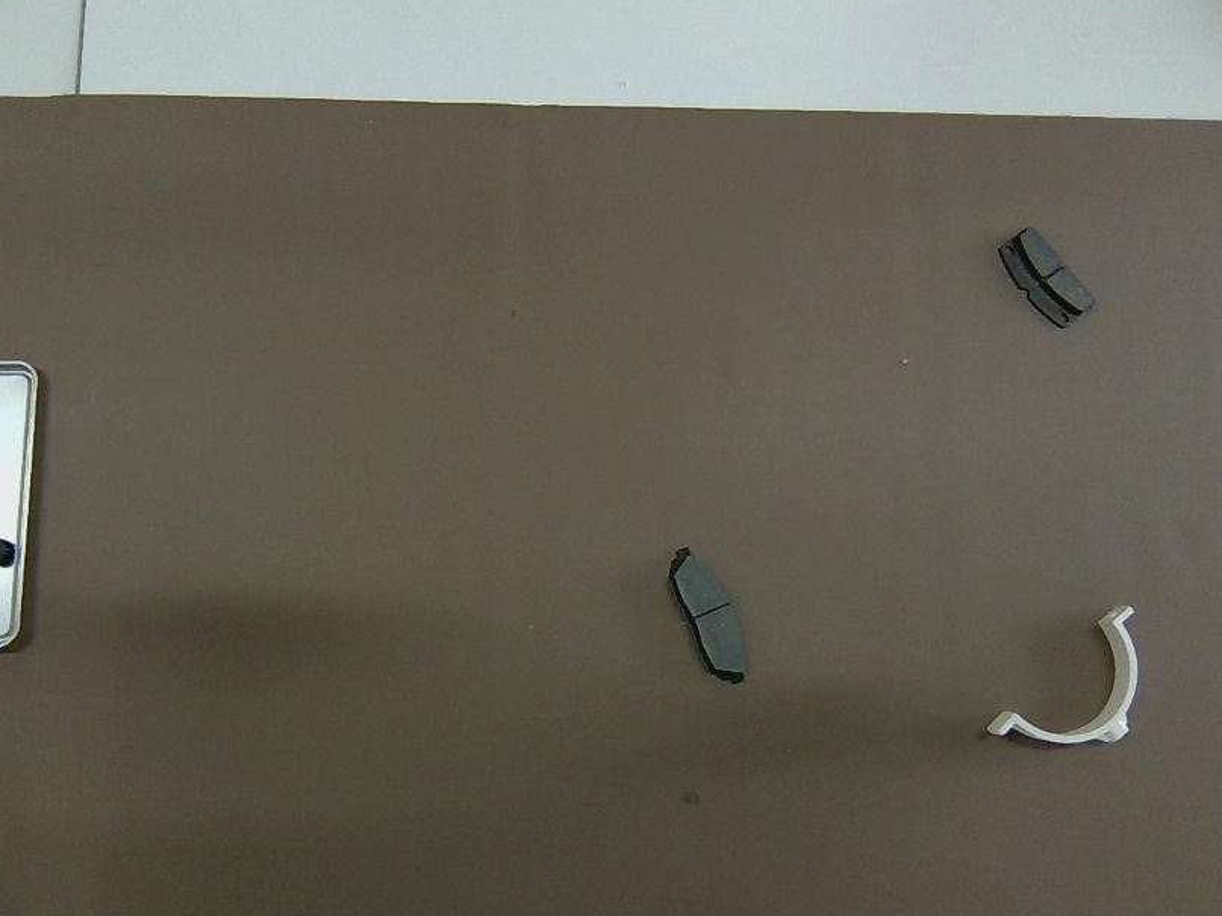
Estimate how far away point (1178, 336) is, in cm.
89.9
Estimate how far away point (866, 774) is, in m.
0.85
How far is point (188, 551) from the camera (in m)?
0.87
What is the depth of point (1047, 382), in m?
0.90
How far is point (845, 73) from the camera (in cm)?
94.1
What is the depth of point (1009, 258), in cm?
91.2
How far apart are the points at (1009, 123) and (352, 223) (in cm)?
59.6
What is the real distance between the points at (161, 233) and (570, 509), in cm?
42.9
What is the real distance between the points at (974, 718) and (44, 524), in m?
0.79
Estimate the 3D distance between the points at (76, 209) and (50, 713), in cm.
43.6
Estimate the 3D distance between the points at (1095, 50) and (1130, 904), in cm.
74.9
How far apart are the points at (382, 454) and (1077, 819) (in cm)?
65.0
